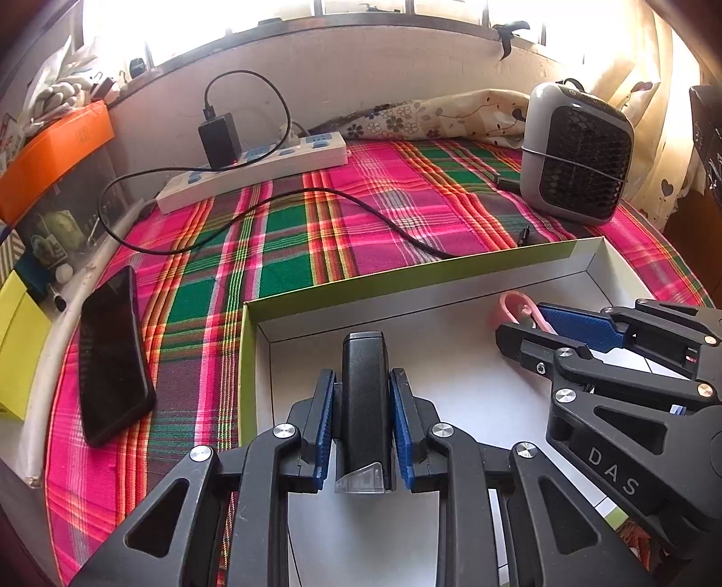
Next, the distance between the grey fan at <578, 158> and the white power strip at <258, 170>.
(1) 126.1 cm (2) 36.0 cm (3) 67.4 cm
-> (2) 36.0 cm
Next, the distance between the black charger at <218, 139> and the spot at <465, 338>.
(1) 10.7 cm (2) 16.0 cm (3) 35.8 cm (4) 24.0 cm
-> (3) 35.8 cm
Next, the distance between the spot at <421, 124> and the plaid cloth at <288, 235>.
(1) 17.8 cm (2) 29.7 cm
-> (2) 29.7 cm
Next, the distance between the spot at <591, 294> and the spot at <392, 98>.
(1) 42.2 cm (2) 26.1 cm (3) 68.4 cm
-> (1) 42.2 cm
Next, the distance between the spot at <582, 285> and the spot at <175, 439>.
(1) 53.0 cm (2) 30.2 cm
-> (2) 30.2 cm
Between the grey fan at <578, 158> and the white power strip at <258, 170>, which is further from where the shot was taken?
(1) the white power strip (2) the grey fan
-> (1) the white power strip
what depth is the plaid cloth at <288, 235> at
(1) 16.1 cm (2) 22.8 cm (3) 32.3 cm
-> (2) 22.8 cm
